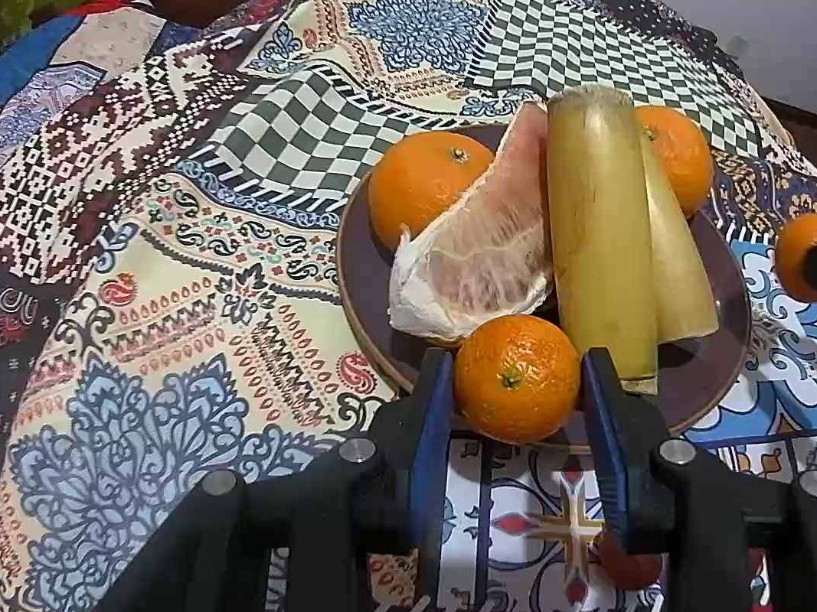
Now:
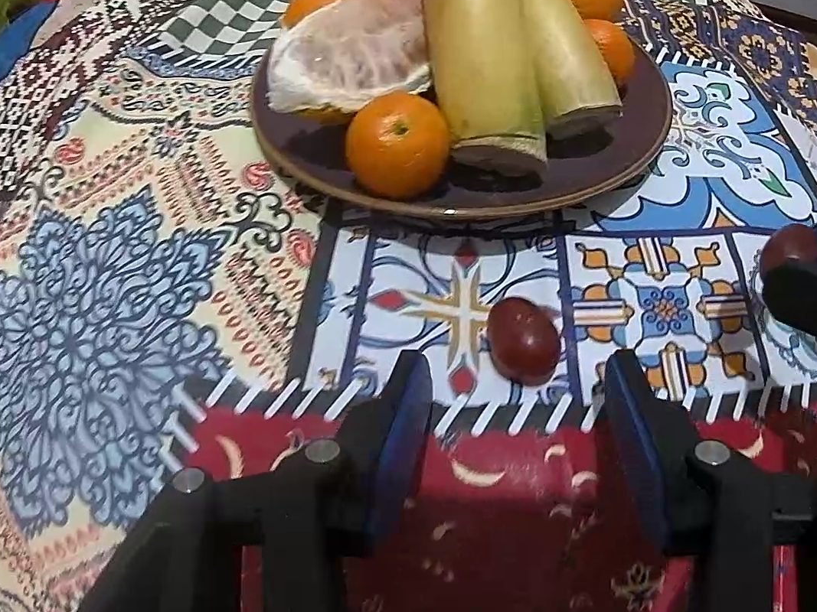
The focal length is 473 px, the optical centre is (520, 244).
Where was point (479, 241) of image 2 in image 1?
[582, 455]
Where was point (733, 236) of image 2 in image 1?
[792, 441]
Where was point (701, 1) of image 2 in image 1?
[753, 148]
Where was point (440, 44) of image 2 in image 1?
[577, 278]
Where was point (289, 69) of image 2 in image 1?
[419, 293]
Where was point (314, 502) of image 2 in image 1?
on the gripper
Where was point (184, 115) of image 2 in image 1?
[255, 270]
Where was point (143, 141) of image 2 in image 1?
[209, 296]
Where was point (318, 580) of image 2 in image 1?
on the gripper
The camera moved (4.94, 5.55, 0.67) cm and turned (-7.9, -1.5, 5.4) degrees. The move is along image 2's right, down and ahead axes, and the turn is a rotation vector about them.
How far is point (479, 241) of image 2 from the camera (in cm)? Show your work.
Same point in image 1: (582, 455)
Lens distortion: too large to triangulate
Depth by eye ≈ 16.7 cm
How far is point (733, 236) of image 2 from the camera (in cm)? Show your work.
Same point in image 1: (792, 441)
Lens distortion: too large to triangulate
Depth by eye ≈ 17.4 cm
